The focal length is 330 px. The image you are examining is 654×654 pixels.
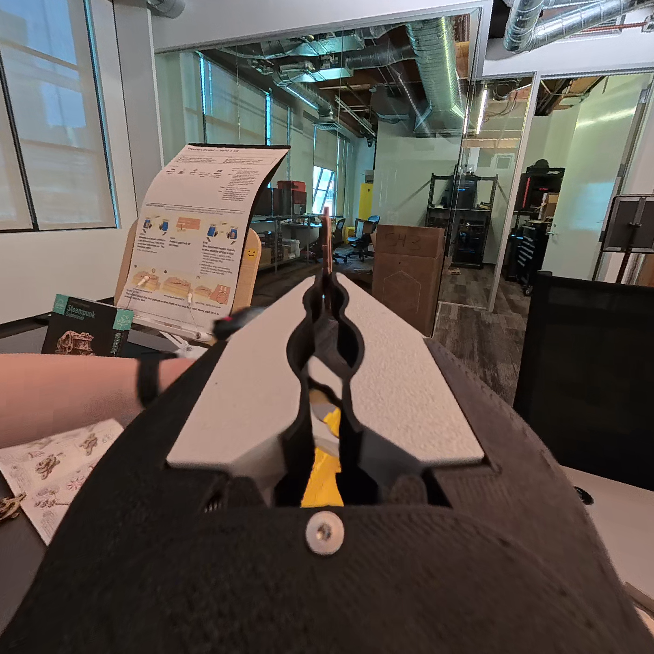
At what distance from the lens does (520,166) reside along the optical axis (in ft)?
10.61

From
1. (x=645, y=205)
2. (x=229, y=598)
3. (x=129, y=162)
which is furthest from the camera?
(x=129, y=162)

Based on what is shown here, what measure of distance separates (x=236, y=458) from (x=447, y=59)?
191.85 inches

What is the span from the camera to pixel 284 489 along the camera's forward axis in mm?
378

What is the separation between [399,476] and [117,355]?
72.1 cm

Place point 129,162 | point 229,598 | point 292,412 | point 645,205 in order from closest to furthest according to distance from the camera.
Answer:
point 229,598, point 292,412, point 645,205, point 129,162

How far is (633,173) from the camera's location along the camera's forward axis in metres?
2.94

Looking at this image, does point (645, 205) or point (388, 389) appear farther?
point (645, 205)

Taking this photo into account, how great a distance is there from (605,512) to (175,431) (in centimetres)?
69.0

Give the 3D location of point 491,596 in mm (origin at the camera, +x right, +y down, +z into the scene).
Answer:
(22, 36, 46)

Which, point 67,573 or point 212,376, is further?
point 212,376

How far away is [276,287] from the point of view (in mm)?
4290

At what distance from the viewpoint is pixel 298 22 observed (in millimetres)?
2430

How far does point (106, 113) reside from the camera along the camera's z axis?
119.17 inches

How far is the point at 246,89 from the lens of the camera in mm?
4765

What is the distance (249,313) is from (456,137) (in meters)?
4.77

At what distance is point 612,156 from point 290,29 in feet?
10.94

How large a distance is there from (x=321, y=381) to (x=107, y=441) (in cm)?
40.0

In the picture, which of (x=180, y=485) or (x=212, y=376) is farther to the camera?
(x=212, y=376)

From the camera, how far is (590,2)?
2305 millimetres

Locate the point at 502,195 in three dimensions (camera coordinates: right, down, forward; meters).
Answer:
(1.891, -1.430, 3.426)

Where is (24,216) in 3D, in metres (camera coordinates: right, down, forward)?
(-2.531, -0.928, 2.693)

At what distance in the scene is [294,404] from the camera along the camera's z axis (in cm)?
7.7
